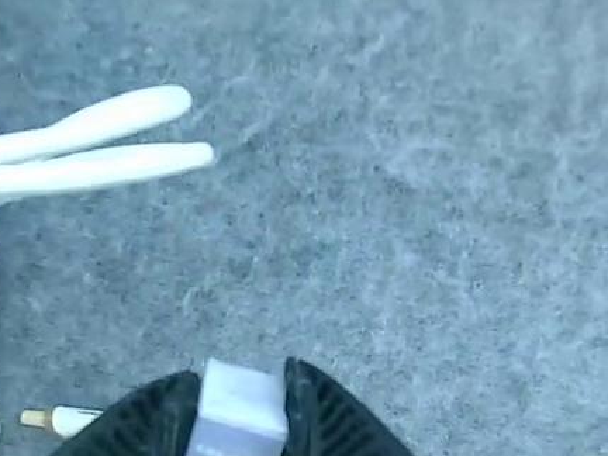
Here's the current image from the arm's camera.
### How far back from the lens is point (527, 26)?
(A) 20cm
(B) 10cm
(A) 20cm

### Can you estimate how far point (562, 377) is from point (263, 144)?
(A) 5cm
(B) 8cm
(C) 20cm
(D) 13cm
(D) 13cm

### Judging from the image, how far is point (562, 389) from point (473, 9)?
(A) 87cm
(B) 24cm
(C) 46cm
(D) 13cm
(D) 13cm

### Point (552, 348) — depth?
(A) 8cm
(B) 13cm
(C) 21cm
(C) 21cm

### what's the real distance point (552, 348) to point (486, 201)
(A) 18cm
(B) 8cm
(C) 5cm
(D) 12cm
(C) 5cm

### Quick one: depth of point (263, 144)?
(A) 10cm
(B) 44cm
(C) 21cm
(C) 21cm

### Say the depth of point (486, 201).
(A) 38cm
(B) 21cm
(B) 21cm

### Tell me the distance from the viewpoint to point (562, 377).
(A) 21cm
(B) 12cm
(A) 21cm

